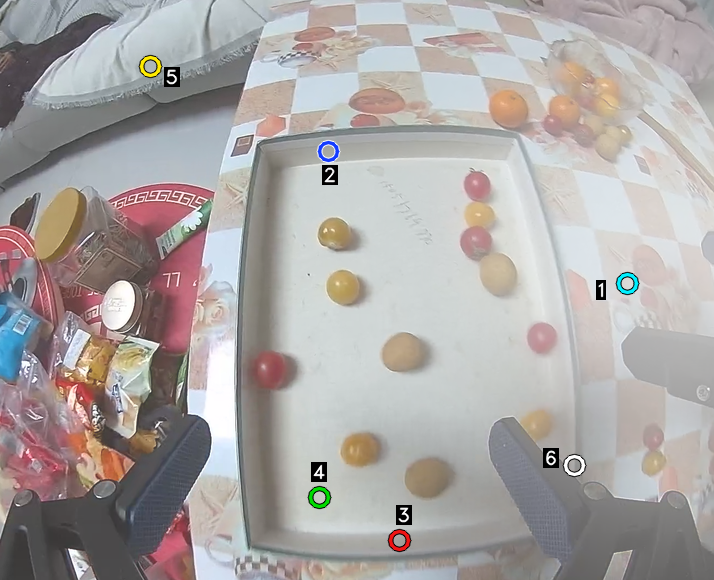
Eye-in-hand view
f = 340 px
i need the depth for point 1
Approximately 22.0 centimetres.
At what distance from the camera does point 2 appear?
Point 2 sits about 25.5 centimetres away.
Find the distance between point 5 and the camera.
71.1 centimetres, roughly.
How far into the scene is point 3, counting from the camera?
16.9 centimetres or so.
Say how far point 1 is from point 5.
It's about 120.0 centimetres.
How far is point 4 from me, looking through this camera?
Approximately 18.7 centimetres.
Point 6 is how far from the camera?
Around 15.8 centimetres.
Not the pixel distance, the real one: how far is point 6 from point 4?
It's about 16.8 centimetres.
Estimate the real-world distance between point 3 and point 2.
Around 28.8 centimetres.
